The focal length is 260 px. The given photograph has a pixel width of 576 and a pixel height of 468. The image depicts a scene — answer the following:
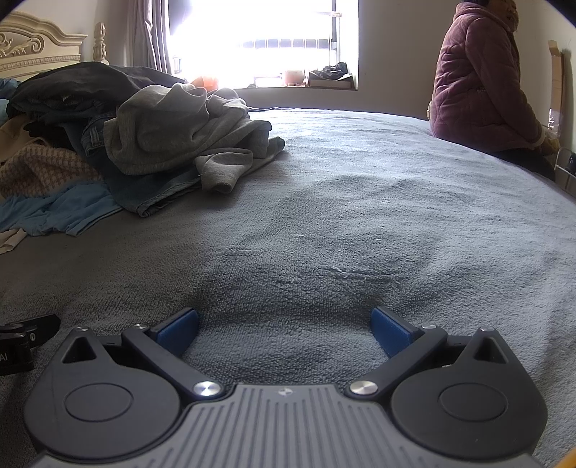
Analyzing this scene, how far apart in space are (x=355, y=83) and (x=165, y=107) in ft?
6.537

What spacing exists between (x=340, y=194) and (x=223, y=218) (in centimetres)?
12.0

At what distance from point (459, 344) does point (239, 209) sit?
21.2 cm

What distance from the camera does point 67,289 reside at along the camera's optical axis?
0.149 meters

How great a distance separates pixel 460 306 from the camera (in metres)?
0.137

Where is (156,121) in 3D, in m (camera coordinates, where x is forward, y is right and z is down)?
(0.294, -0.170, -0.165)

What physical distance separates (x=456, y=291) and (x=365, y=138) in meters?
0.477

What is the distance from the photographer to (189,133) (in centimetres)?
32.8

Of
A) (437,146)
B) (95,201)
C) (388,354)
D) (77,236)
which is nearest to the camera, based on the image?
(388,354)

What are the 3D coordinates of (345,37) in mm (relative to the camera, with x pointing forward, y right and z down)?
(1797, 524, -1858)

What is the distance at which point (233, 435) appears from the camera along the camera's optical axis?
0.138 ft

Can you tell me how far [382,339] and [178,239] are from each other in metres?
0.165

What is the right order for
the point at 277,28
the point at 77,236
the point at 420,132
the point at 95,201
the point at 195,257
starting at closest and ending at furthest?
the point at 195,257 < the point at 77,236 < the point at 95,201 < the point at 420,132 < the point at 277,28

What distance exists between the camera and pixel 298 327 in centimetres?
13.6

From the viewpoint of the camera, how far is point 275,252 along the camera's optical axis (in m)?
0.184

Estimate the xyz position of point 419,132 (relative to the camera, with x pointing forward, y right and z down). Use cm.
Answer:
(70.2, 41.1, -35.5)

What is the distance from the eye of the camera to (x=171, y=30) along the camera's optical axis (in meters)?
1.491

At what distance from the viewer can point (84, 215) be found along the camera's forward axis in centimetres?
25.5

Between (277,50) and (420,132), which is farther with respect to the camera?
(277,50)

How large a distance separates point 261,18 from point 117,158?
2.618m

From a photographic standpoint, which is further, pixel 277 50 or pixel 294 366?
pixel 277 50

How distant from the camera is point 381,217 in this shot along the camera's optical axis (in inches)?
8.95

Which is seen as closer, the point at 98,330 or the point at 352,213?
the point at 98,330
